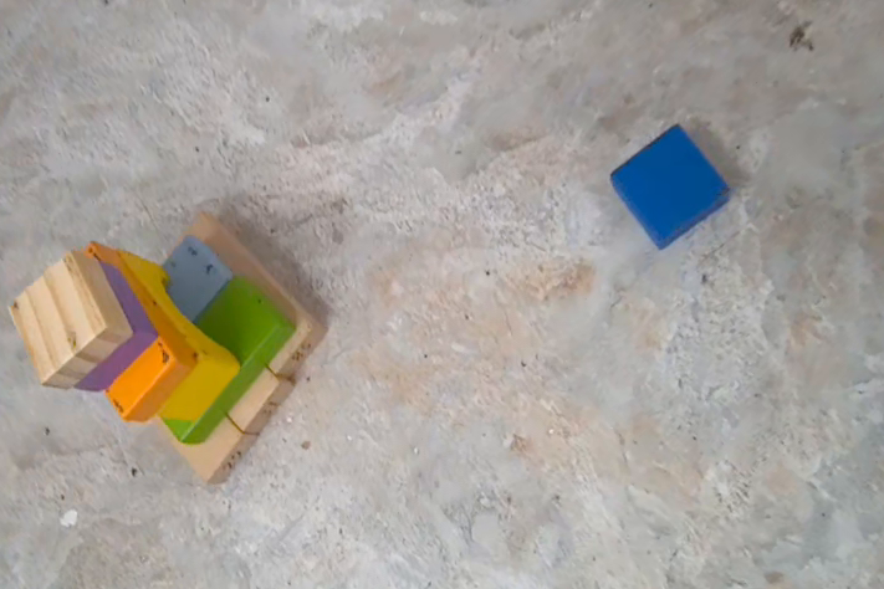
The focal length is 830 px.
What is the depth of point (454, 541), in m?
0.316
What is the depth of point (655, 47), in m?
0.325
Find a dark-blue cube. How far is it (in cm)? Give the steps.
Location: (669, 184)
Endpoints: (631, 215), (708, 158)
Size in pixels = √((708 − 631)² + (215 − 158)²) = 96 px
Real size ≈ 3.3 cm
Depth = focal length × real size / size in pixels = 830 × 3.3 / 96 = 28.5 cm
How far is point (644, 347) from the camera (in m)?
0.306
